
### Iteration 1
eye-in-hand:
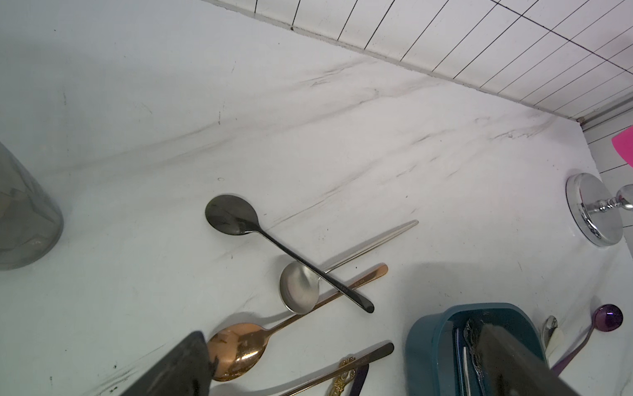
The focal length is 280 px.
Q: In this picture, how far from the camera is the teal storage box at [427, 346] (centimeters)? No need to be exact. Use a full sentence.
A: The camera's distance to the teal storage box at [427, 346] comes out to 28 centimeters.
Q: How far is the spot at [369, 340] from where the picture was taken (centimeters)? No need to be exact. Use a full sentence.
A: In this image, the depth of the spot at [369, 340] is roughly 32 centimeters.

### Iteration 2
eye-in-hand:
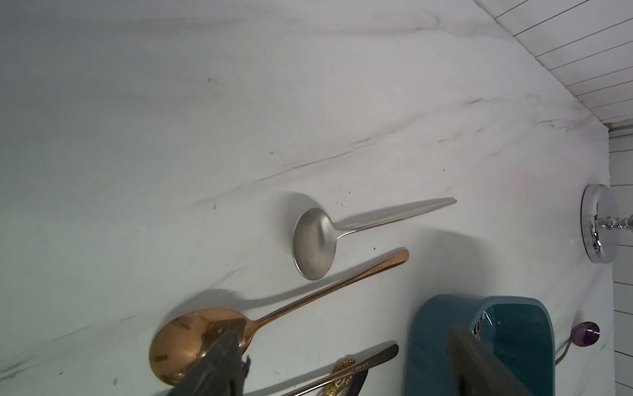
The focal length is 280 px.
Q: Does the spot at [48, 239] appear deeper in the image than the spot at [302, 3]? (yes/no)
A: No
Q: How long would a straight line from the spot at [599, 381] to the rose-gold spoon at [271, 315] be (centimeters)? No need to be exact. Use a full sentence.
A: The direct distance between the spot at [599, 381] and the rose-gold spoon at [271, 315] works out to 73 centimeters.
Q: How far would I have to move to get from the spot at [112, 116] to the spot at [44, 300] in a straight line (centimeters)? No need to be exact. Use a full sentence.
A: The real-world distance between the spot at [112, 116] and the spot at [44, 300] is approximately 9 centimeters.

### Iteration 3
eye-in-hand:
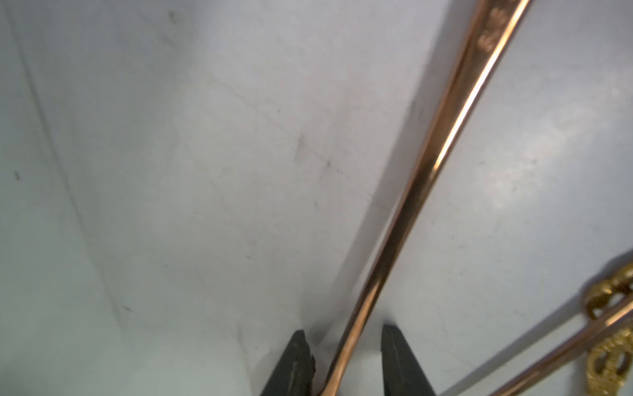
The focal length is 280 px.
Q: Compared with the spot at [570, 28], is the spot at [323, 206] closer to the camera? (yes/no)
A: No
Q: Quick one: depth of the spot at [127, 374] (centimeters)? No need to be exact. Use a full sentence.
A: The image puts the spot at [127, 374] at a depth of 13 centimeters.
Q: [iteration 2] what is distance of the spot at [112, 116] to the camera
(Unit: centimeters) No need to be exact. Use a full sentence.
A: The spot at [112, 116] lies at roughly 17 centimeters from the camera.
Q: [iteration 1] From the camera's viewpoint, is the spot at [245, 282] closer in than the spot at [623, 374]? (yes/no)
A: Yes

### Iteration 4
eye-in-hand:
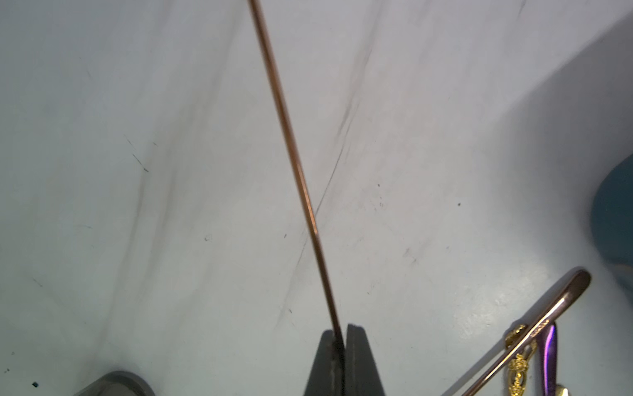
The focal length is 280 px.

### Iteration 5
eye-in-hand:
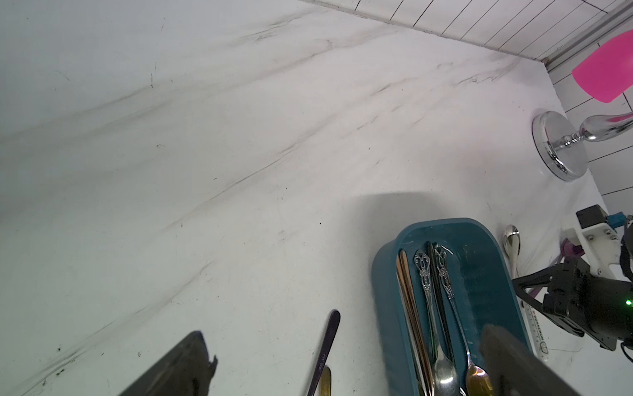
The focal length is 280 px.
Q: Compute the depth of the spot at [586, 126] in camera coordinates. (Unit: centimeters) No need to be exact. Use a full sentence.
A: The camera sees the spot at [586, 126] at a depth of 48 centimeters.
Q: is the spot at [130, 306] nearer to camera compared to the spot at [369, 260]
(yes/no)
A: Yes
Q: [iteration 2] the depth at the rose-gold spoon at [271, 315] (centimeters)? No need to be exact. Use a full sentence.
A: The distance between the lens and the rose-gold spoon at [271, 315] is 21 centimeters.

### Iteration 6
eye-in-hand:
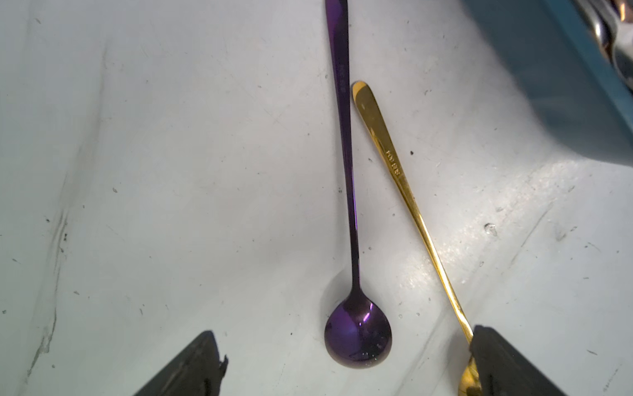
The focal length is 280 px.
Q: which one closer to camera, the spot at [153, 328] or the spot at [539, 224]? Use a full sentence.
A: When the spot at [153, 328] and the spot at [539, 224] are compared by distance to the camera, the closer is the spot at [539, 224].
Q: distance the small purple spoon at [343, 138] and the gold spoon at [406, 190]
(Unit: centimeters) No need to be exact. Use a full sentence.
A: The direct distance between the small purple spoon at [343, 138] and the gold spoon at [406, 190] works out to 4 centimeters.
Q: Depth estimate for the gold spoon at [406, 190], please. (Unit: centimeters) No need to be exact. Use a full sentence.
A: Relative to the camera, the gold spoon at [406, 190] sits at a depth of 15 centimeters.
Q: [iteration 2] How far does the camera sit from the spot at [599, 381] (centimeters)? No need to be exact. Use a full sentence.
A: The image puts the spot at [599, 381] at a depth of 53 centimeters.
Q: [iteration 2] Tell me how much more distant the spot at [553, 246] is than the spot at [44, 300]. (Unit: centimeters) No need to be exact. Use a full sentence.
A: The camera's distance to the spot at [553, 246] is greater than its distance to the spot at [44, 300] by 29 centimeters.
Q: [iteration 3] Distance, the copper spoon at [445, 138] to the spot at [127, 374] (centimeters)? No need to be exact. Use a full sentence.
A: The vector from the copper spoon at [445, 138] to the spot at [127, 374] has a length of 16 centimeters.
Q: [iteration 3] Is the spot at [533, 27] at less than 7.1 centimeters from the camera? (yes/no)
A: Yes
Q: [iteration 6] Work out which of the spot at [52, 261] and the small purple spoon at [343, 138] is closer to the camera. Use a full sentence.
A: Looking at the spot at [52, 261] and the small purple spoon at [343, 138], what sits nearer the lens is the small purple spoon at [343, 138].
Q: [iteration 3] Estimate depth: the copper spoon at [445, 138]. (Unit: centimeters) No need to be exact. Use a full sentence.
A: Seen from the camera, the copper spoon at [445, 138] lies at a depth of 6 centimeters.
